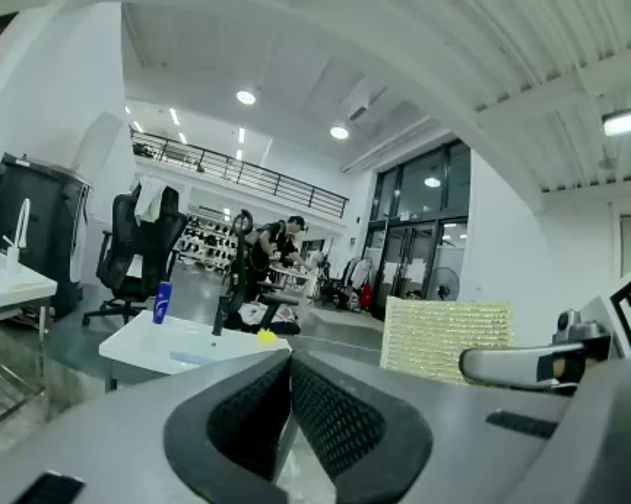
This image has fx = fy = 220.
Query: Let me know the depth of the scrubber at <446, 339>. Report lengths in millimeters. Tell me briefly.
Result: Measured from the camera, the scrubber at <446, 339> is 189mm away.
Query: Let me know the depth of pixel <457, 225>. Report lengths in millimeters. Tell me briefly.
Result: Measured from the camera, pixel <457, 225> is 4324mm away.
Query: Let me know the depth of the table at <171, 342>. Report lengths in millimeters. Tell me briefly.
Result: Measured from the camera, the table at <171, 342> is 691mm away.
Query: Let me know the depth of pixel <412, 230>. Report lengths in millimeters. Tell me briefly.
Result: Measured from the camera, pixel <412, 230> is 5377mm away.
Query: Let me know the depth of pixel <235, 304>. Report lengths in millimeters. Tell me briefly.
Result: Measured from the camera, pixel <235, 304> is 1345mm away.
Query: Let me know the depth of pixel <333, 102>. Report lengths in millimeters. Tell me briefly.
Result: Measured from the camera, pixel <333, 102> is 5123mm away.
